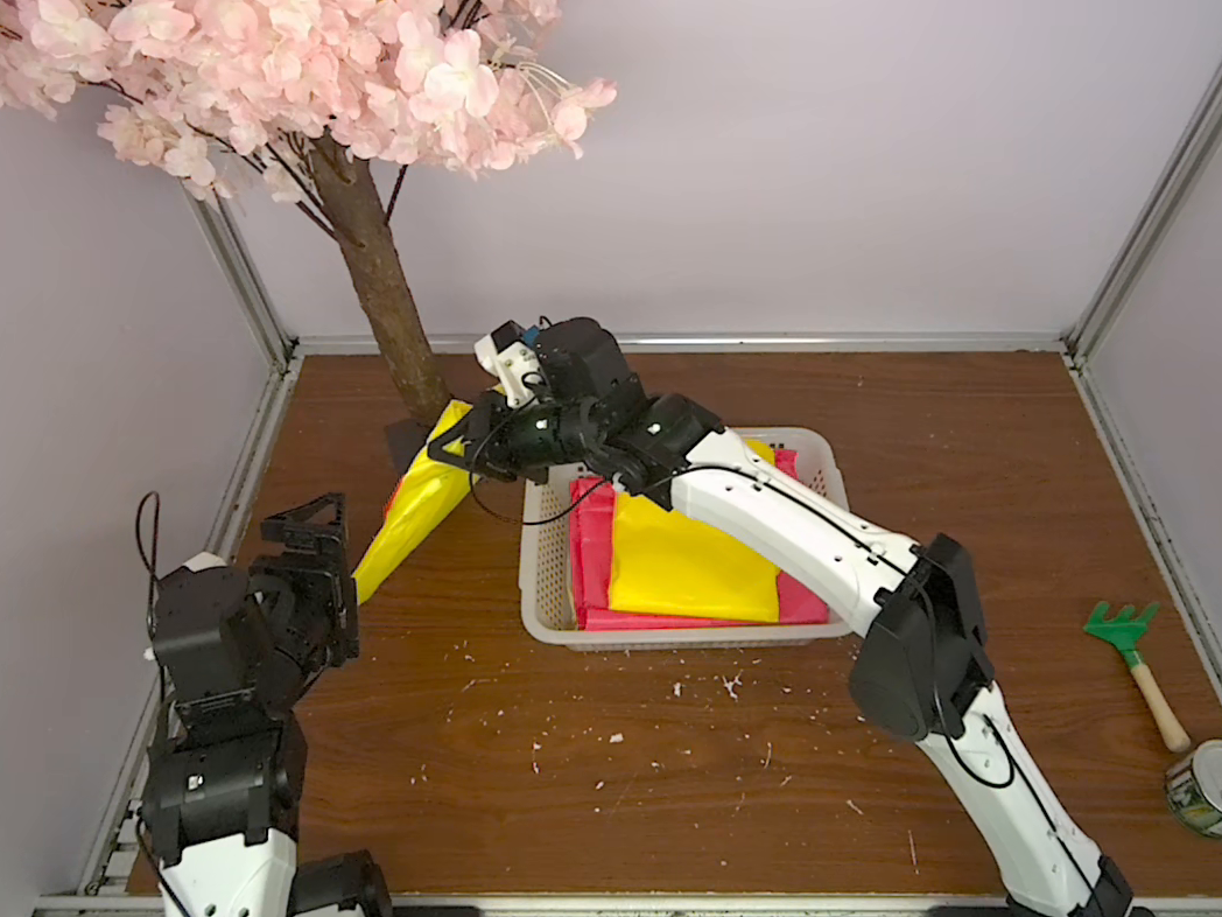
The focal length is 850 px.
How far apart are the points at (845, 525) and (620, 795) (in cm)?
42.0
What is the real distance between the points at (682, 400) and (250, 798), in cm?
40.0
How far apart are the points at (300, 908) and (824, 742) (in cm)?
50.6
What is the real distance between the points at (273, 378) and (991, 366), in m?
1.06
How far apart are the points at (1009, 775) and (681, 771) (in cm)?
34.2
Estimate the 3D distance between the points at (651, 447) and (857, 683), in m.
0.23
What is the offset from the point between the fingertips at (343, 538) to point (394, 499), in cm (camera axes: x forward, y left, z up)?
5.1, -3.1, 2.9
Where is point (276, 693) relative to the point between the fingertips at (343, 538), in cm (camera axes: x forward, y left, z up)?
-16.3, -0.9, -8.4
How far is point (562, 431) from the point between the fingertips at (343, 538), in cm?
21.9
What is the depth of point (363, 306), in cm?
89.5
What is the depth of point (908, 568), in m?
0.57
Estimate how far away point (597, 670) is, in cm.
92.7
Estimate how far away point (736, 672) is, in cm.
91.8
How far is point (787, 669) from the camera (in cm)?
92.2
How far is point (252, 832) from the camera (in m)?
0.49
